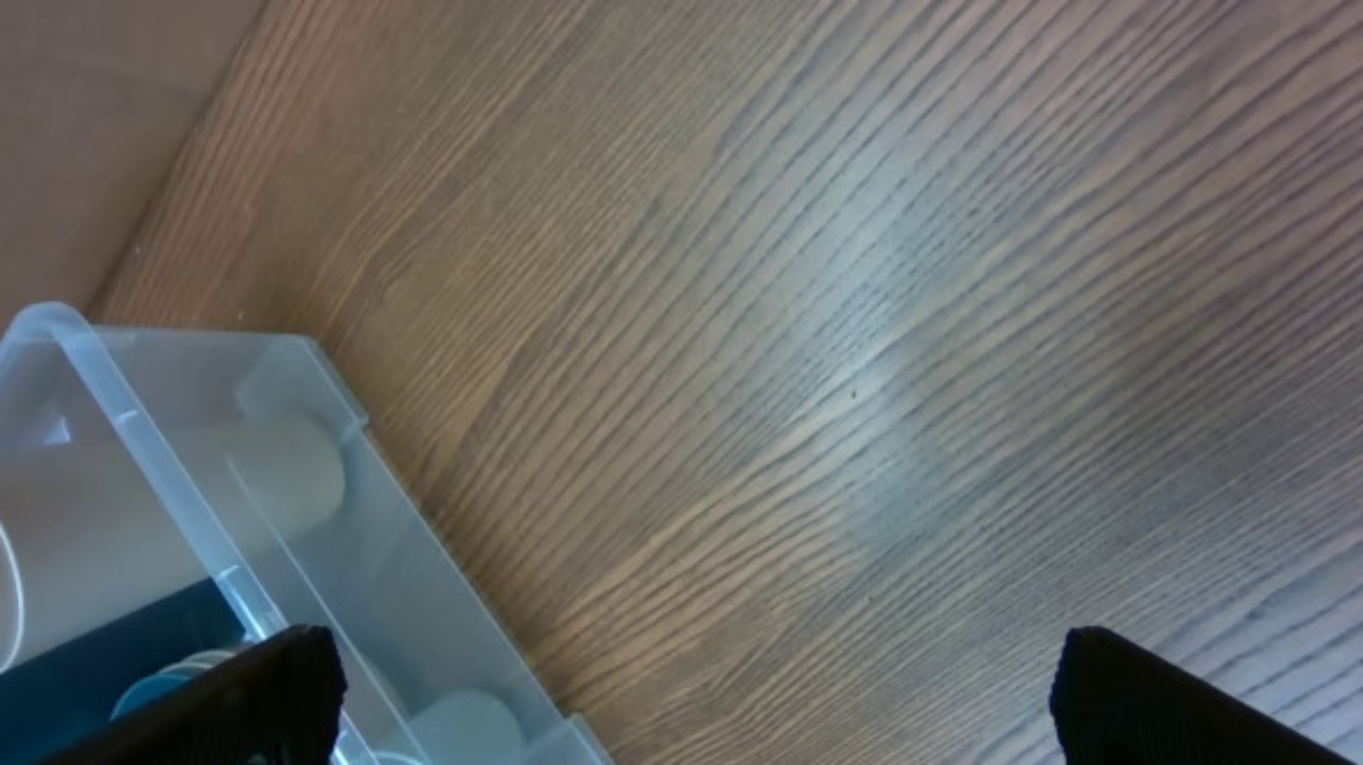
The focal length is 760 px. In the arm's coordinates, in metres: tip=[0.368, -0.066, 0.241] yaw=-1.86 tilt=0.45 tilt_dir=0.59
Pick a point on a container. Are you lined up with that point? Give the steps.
Container: at (103, 390)
Going straight down, the gripper lands at: (890, 397)
Error right in the image ≈ -0.306 m
Error up in the image ≈ 0.003 m
Image right, in the arm's axes = (cos(yaw), sin(yaw)) = (cos(-1.86), sin(-1.86)) = (-0.285, -0.958)
Image up, in the arm's axes = (-sin(yaw), cos(yaw)) = (0.958, -0.285)
Move = error right × image right + error up × image up = -0.306 × (-0.285, -0.958) + 0.003 × (0.958, -0.285) = (0.090, 0.292) m
Goal = tip + move = (0.368, -0.066) + (0.090, 0.292) = (0.458, 0.226) m
Distance to move = √(0.090² + 0.292²) = 0.306 m
Lined up (within 0.02 m)? 0.306 ≥ 0.02, so no
